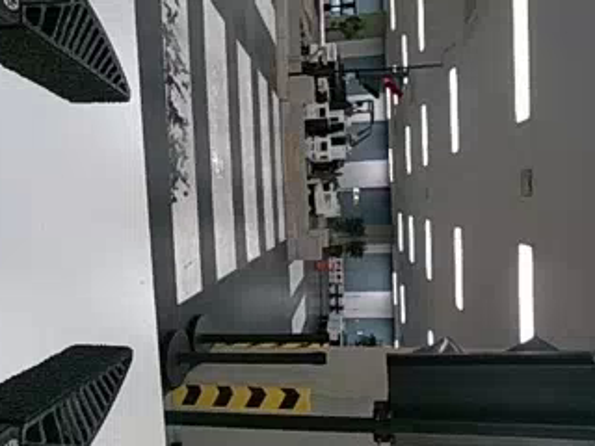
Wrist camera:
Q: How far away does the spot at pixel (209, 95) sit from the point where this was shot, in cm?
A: roughly 312.1 cm
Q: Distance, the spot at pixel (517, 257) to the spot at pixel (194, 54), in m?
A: roughly 3.508 m
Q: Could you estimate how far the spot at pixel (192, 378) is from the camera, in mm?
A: roughly 2421 mm
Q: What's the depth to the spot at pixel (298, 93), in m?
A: roughly 6.632 m
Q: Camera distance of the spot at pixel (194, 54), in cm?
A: roughly 282.5 cm
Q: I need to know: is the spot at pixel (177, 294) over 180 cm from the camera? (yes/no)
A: yes
